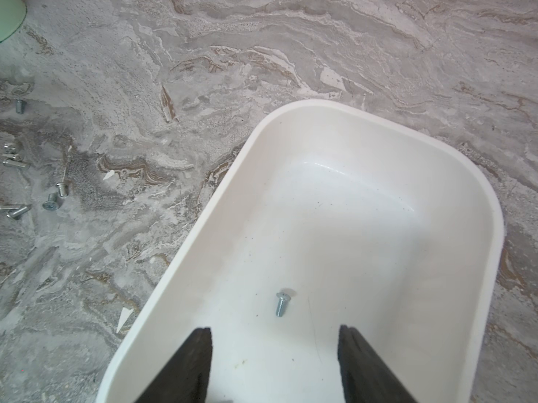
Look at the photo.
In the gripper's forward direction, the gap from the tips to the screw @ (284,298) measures 3in.
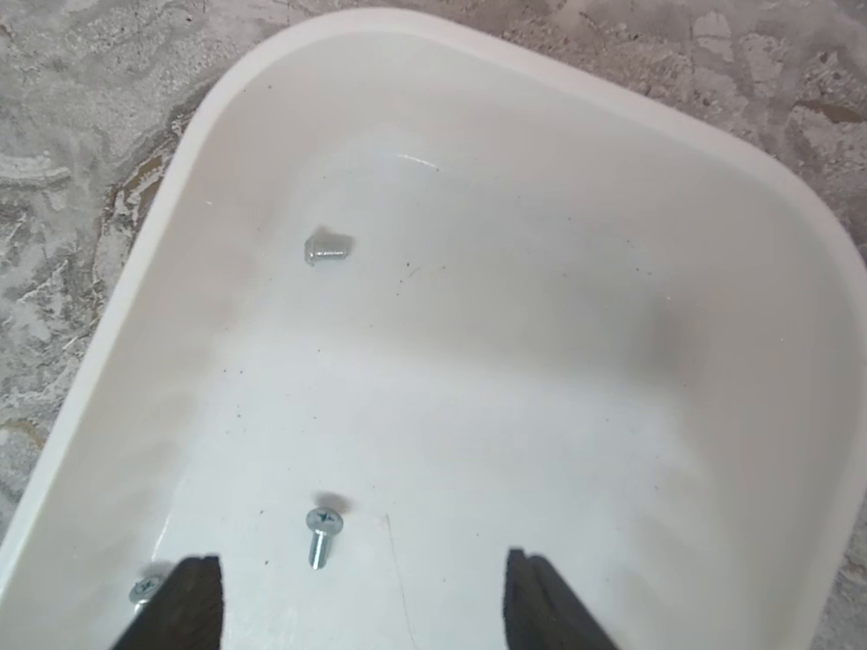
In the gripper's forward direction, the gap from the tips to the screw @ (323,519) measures 3in.
